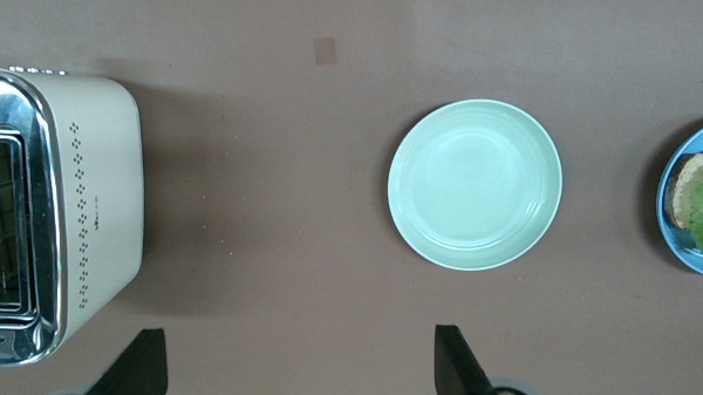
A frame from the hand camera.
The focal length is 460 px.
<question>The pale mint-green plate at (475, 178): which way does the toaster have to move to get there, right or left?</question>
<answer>Right</answer>
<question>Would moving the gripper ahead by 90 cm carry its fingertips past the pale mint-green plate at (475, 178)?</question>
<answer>Yes</answer>
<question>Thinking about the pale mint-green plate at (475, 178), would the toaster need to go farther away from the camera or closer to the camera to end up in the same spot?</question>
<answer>Farther</answer>
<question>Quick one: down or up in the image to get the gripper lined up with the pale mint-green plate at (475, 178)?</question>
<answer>Up</answer>
